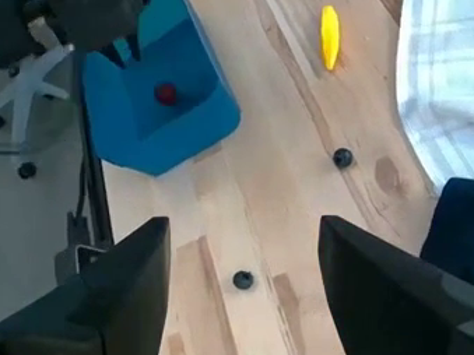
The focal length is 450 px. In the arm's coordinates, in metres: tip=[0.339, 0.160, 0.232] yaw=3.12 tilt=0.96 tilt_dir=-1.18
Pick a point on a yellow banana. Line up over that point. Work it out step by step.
Yellow banana: pixel (330, 38)
Going straight down, the gripper lands at: (405, 333)
Gap right in the picture: about -0.013 m
Gap up in the picture: about 0.241 m
Picture right, in the arm's axes = (cos(yaw), sin(yaw)) = (cos(3.12), sin(3.12)) = (-1.000, 0.022)
Picture up, in the arm's axes = (-sin(yaw), cos(yaw)) = (-0.022, -1.000)
Move = gap right * picture right + gap up * picture up = -0.013 * (-1.000, 0.022) + 0.241 * (-0.022, -1.000) = (0.008, -0.241) m
Goal = tip + move = (0.339, 0.160) + (0.008, -0.241) = (0.347, -0.081) m
Distance to move = sqrt(0.008^2 + (-0.241)^2) = 0.241 m
Lined up to begin with (within 0.02 m)? 0.241 >= 0.02, so no
